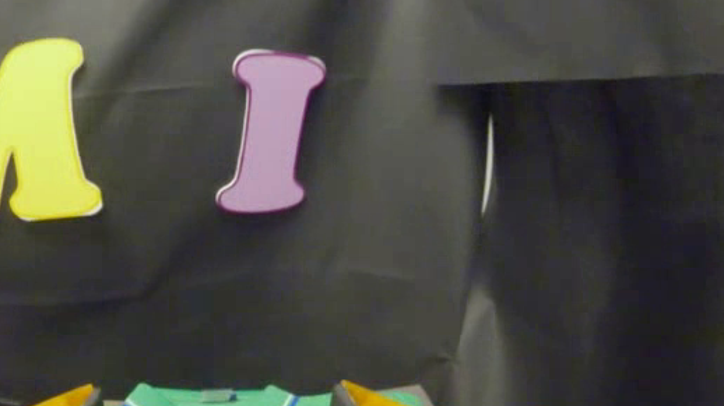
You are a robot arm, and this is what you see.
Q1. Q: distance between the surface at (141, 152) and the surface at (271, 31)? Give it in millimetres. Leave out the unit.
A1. 289

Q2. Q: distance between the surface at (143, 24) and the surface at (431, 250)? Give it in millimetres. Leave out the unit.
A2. 599

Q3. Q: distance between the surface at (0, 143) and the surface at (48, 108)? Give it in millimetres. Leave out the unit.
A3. 101

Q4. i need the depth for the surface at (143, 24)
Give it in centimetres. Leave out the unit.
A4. 55

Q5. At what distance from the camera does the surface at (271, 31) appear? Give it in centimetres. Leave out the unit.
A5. 62

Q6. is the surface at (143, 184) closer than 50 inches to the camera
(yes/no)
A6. Yes

